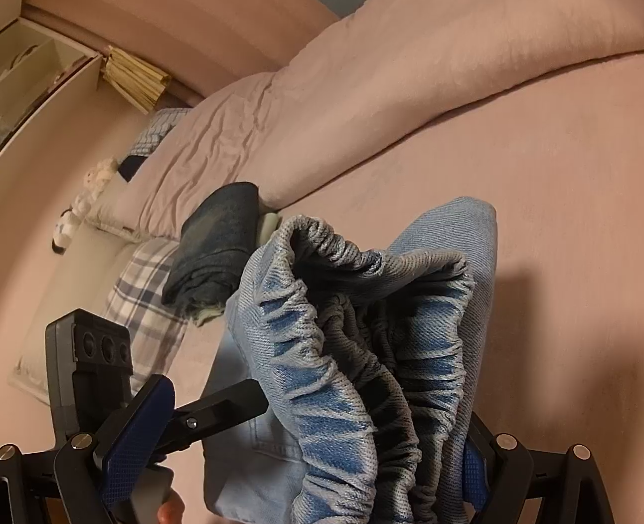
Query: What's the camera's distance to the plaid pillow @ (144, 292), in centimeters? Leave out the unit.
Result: 64.8
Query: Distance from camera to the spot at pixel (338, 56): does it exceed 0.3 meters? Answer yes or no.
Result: yes
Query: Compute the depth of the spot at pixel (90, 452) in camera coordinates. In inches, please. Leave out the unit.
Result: 2.0
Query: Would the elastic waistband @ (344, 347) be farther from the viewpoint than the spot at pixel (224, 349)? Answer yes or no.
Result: no
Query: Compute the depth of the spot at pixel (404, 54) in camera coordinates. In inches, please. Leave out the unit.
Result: 11.8
